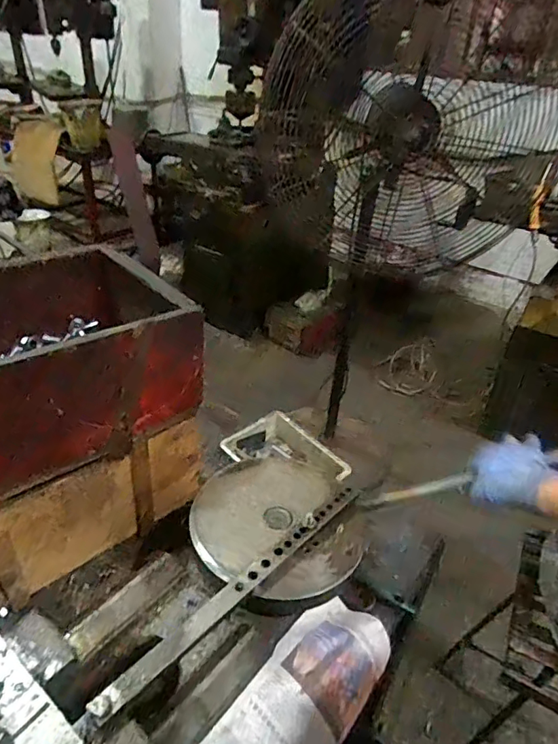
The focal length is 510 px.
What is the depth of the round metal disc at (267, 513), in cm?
55.7
